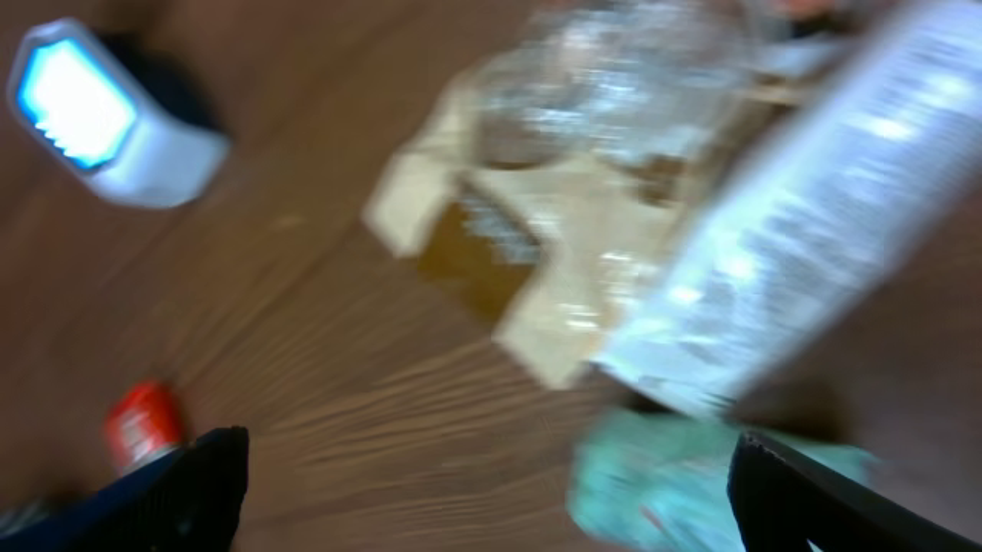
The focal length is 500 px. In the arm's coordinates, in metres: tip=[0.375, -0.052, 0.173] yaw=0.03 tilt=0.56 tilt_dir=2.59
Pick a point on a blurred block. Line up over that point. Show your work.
Blurred block: pixel (106, 106)
Where the gripper would land: (642, 312)
Gap right in the picture ≈ -0.381 m
Gap up in the picture ≈ 0.119 m
Picture right, in the arm's axes = (cos(yaw), sin(yaw)) = (cos(0.03), sin(0.03)) = (1.000, 0.030)
Picture up, in the arm's axes = (-sin(yaw), cos(yaw)) = (-0.030, 1.000)
Move = gap right · picture right + gap up · picture up = -0.381 · (1.000, 0.030) + 0.119 · (-0.030, 1.000) = (-0.385, 0.108) m
Goal = tip + move = (0.375, -0.052) + (-0.385, 0.108) = (-0.010, 0.056) m
Length of the move = √((-0.385)² + 0.108²) = 0.400 m
Lined up before the move (within 0.02 m)? 0.400 ≥ 0.02, so no
